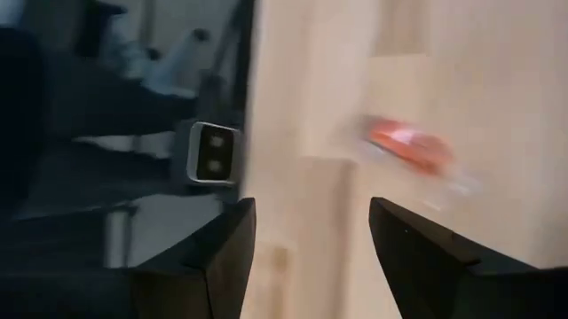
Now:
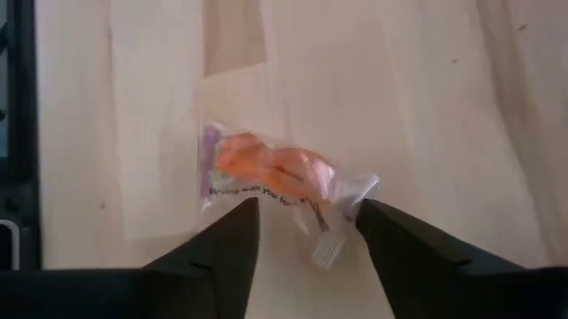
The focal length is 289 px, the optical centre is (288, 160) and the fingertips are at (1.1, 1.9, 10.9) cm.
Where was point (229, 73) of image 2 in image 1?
[391, 59]
